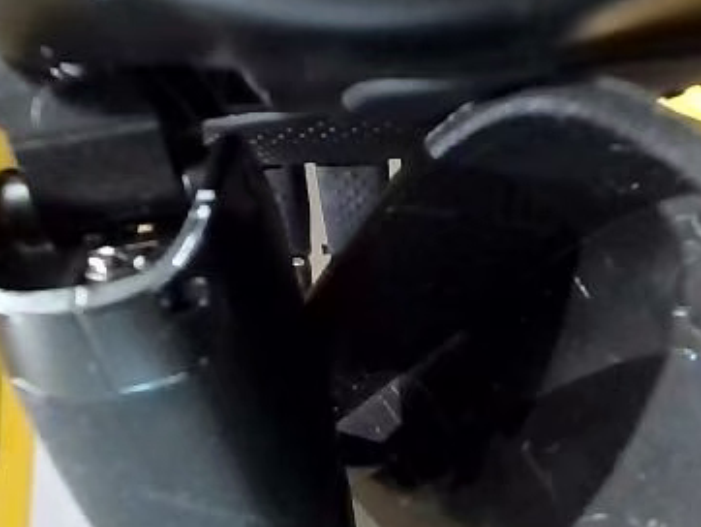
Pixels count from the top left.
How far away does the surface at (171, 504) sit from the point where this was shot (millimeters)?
65
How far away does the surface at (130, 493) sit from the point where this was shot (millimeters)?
64
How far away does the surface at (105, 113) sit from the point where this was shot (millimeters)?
58
